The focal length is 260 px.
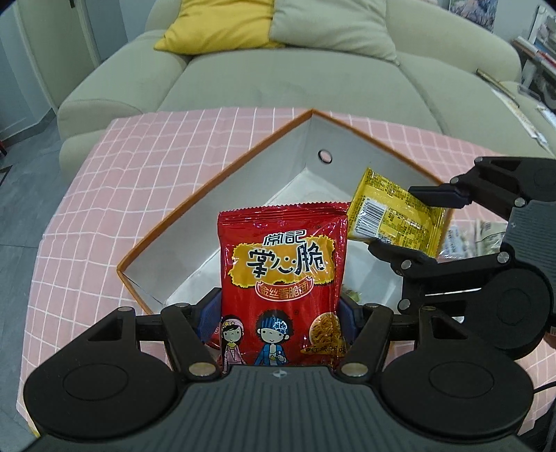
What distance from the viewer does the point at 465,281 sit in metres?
0.11

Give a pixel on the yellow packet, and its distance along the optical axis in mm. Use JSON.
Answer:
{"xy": [392, 212], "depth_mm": 182}

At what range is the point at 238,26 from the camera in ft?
2.00

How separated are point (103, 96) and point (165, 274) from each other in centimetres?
54.4

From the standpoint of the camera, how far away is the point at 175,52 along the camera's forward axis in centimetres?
64.0

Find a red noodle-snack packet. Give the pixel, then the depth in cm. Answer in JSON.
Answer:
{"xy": [283, 264], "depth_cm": 13.8}

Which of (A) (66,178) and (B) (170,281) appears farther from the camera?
(A) (66,178)

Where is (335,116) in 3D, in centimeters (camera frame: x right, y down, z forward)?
(11.3, -23.5, 47.7)

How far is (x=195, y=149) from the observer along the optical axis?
425 millimetres

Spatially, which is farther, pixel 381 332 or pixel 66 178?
pixel 66 178

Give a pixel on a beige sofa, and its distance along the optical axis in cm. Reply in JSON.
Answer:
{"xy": [278, 76], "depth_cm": 56.7}

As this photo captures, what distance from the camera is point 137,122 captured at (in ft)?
1.57

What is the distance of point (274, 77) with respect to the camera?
0.56 m

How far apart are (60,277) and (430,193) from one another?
0.48 meters

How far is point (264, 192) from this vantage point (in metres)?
0.34

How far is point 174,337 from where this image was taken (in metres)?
0.07

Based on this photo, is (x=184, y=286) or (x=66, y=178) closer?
(x=184, y=286)

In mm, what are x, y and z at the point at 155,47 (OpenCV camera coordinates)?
(-401, -600, 610)

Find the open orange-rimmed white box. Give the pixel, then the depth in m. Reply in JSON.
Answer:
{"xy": [222, 181], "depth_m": 0.250}

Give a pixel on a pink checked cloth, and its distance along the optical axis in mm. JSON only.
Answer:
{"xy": [146, 167], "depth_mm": 402}

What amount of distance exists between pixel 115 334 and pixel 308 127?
32.1 centimetres

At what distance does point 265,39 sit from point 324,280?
0.80 meters
